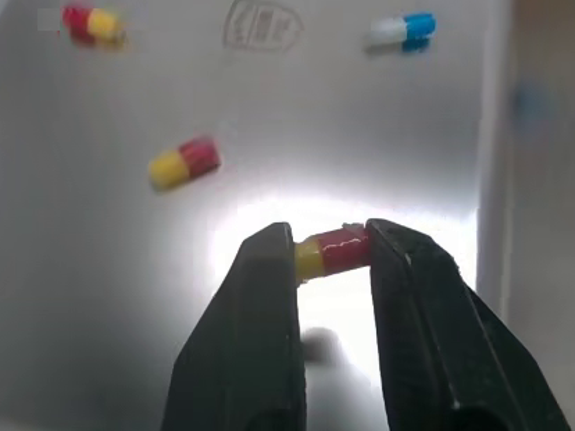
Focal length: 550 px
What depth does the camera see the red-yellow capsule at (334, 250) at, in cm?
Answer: 9.6 centimetres
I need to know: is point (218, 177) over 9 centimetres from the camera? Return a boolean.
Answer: True
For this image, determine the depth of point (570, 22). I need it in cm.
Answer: 15.1 centimetres
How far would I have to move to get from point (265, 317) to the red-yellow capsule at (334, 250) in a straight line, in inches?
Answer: 1.1 inches
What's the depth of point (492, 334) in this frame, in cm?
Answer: 7.0 centimetres
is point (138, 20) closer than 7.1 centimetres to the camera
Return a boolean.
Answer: False
